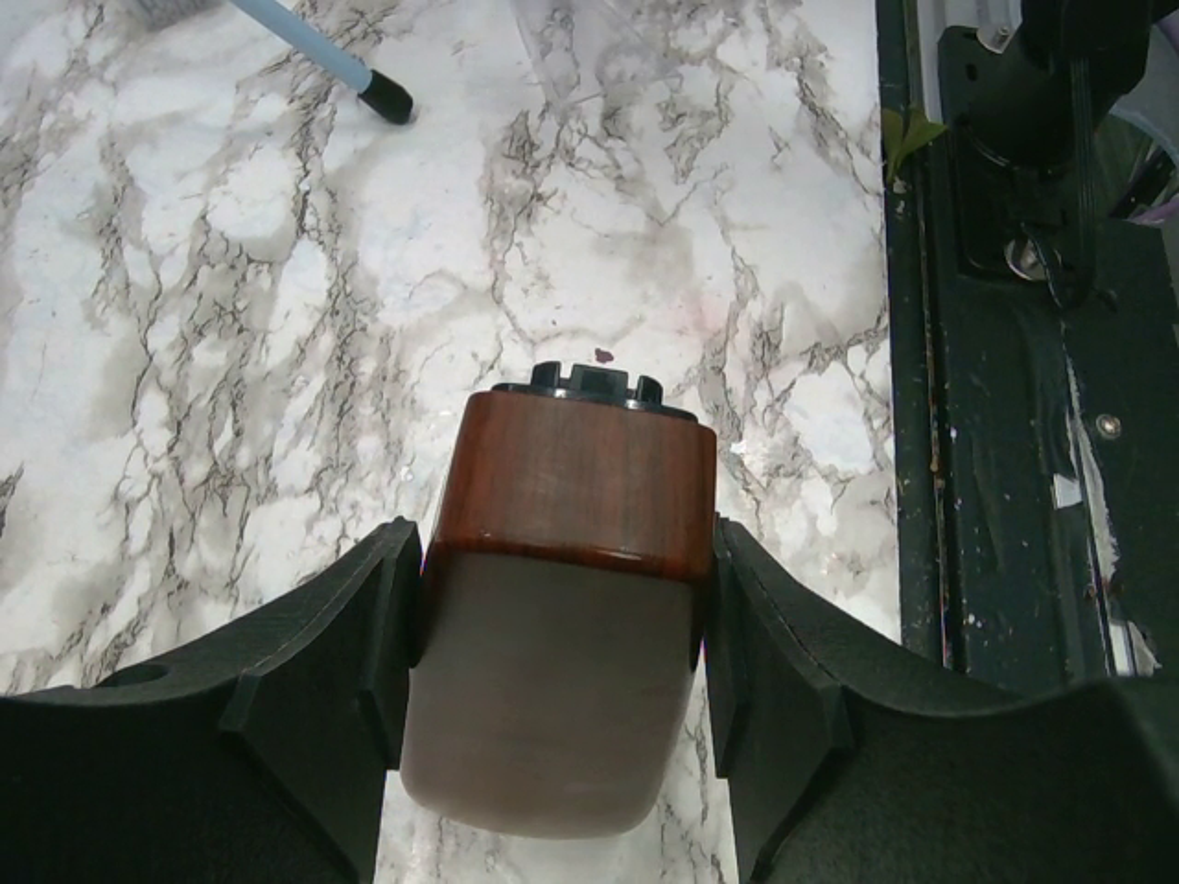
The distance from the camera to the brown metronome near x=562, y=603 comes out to 103 millimetres.
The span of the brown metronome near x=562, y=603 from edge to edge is 42 millimetres.
